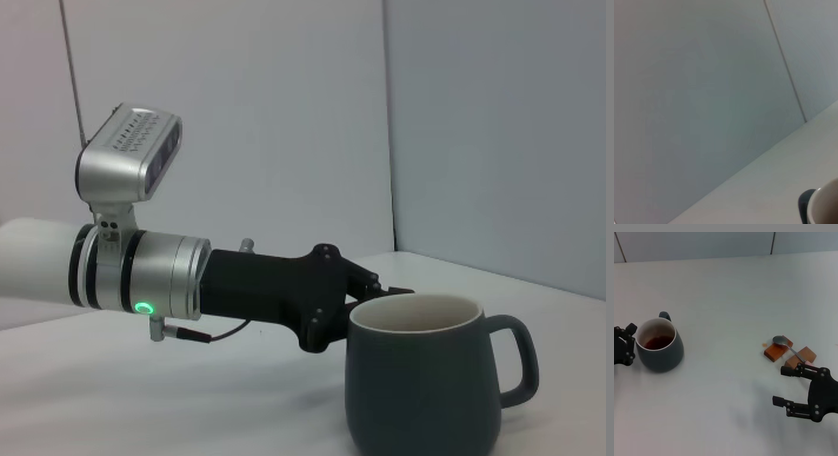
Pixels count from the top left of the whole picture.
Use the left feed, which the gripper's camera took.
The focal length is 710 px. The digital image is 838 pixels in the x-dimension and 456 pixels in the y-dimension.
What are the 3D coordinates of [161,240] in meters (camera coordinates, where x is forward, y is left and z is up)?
(0.490, 0.098, -0.008)

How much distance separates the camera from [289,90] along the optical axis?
35.25 inches

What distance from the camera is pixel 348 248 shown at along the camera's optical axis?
975 millimetres

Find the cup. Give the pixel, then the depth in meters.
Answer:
[427,397], 0.397 meters

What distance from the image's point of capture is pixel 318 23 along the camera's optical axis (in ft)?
2.948

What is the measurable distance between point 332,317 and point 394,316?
0.042 metres

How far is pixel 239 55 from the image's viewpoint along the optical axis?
2.815 feet

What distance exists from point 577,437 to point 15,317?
60.1 centimetres

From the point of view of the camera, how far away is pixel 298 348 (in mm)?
638

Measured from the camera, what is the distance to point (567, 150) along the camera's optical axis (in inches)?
27.59

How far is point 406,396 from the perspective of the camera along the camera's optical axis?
399 millimetres

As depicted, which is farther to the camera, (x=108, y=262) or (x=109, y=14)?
(x=109, y=14)

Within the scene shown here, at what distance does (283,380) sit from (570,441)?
8.79 inches

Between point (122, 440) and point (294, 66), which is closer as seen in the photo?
point (122, 440)

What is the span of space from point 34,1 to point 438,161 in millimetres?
492

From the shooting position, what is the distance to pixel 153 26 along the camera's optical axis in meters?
0.807

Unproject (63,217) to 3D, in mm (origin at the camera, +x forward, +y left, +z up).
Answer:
(798, 266, 12)
